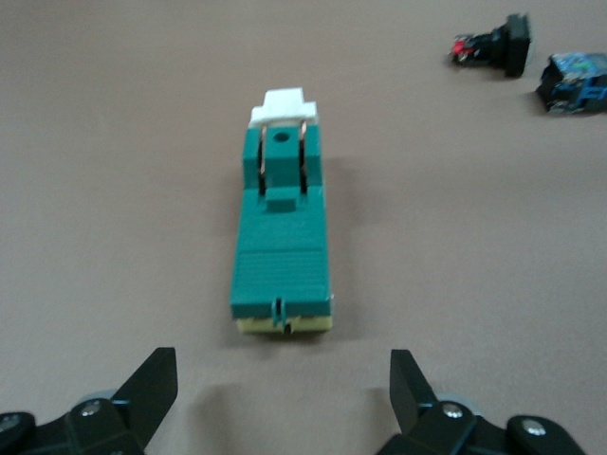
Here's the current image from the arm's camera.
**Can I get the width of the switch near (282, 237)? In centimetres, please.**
4.3

